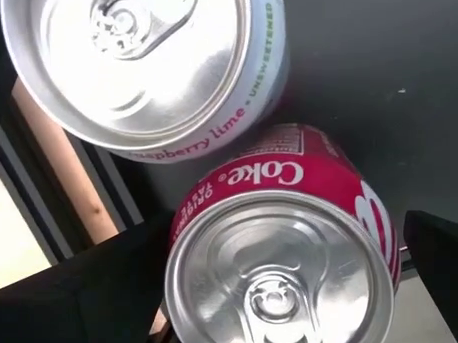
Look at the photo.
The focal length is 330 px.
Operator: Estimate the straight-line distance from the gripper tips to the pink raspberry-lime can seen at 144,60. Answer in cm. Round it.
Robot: 7cm.
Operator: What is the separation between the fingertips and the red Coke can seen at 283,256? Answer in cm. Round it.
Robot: 3cm.
